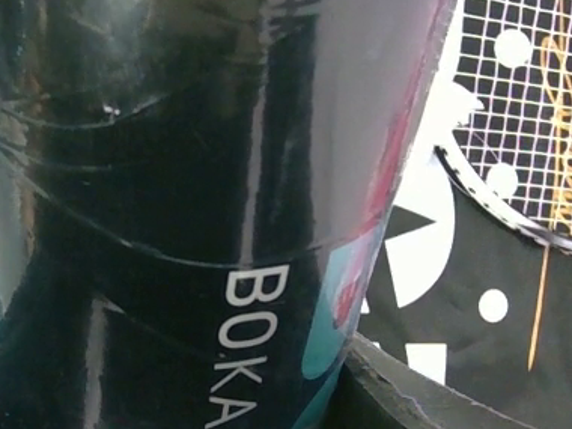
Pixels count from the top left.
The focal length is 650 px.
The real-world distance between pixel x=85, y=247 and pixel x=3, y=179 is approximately 1.2 cm.
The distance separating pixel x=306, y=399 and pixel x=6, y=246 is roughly 4.8 cm.
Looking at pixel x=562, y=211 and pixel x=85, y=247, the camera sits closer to pixel x=85, y=247.
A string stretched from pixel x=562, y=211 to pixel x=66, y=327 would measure 32.4 cm.
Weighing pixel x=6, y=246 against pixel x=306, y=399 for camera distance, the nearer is pixel x=6, y=246.
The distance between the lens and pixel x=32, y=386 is 8.3 cm.
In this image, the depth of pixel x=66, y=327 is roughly 7.5 cm.
